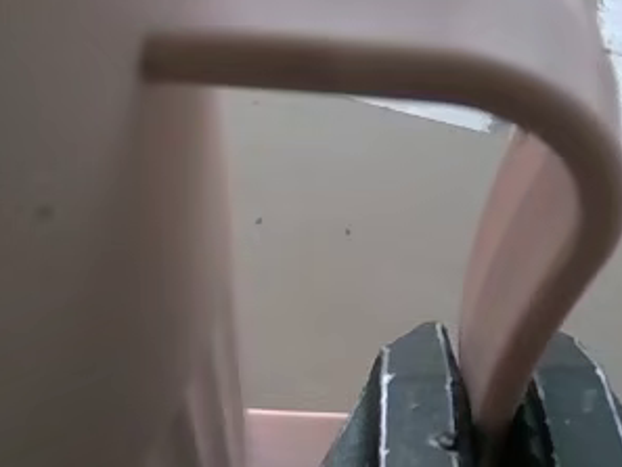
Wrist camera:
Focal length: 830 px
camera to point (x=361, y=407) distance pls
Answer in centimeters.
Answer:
7.4 centimeters
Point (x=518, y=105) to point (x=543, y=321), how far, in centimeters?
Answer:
1.9 centimeters
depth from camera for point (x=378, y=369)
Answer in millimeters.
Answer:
76 millimeters
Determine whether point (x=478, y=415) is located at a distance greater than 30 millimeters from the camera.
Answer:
yes
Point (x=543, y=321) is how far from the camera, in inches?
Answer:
2.5 inches
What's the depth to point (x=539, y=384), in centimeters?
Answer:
7.3 centimeters
